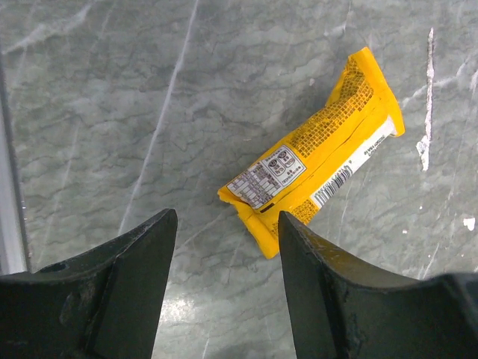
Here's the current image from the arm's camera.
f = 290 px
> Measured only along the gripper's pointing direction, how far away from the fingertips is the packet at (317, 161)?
3.8 centimeters
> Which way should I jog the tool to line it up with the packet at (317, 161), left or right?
right
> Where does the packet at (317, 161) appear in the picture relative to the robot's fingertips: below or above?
above
